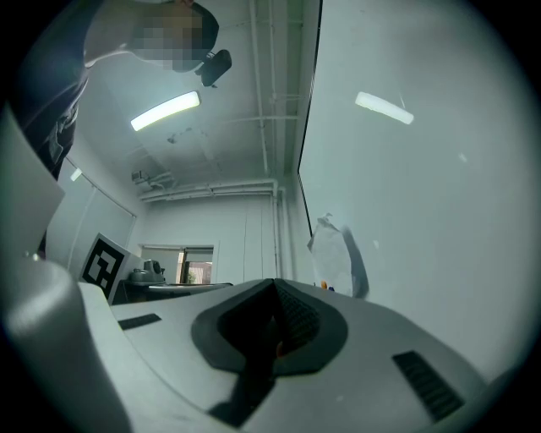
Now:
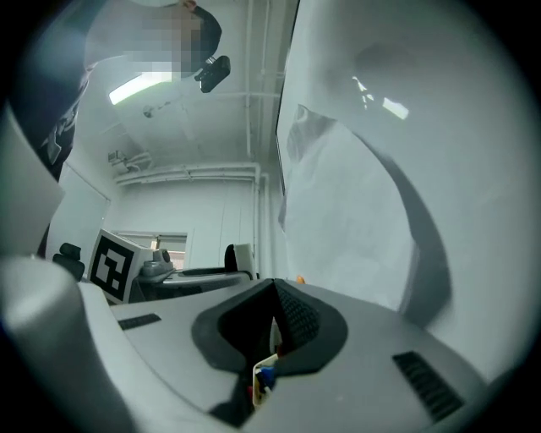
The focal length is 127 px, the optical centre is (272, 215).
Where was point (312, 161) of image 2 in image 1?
[330, 233]
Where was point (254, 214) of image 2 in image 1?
[274, 226]
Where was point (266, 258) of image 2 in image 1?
[287, 266]
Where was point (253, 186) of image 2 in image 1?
[271, 199]
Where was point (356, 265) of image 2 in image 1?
[344, 276]
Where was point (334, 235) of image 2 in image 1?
[338, 265]
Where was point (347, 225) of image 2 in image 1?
[341, 263]
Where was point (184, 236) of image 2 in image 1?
[211, 248]
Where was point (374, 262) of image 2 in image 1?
[348, 276]
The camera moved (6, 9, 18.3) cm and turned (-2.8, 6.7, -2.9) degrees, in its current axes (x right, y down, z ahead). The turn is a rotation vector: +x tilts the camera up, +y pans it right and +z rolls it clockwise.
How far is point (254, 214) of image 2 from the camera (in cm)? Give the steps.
Same point in image 1: (274, 226)
Lens distortion: small
With the camera's turn undone = (274, 226) rotated by (2.8, -6.7, 2.9) degrees = (259, 220)
Parallax in y = 220 - 214 = 6 px, too small to triangulate
Estimated depth ≈ 206.0 cm
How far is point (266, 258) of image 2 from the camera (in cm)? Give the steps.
Same point in image 1: (287, 266)
Lens distortion: small
With the camera's turn undone = (287, 266) rotated by (2.8, -6.7, 2.9) degrees = (270, 259)
Parallax in x = 270 - 266 = 4 px, too small to triangulate
Estimated depth ≈ 178.1 cm
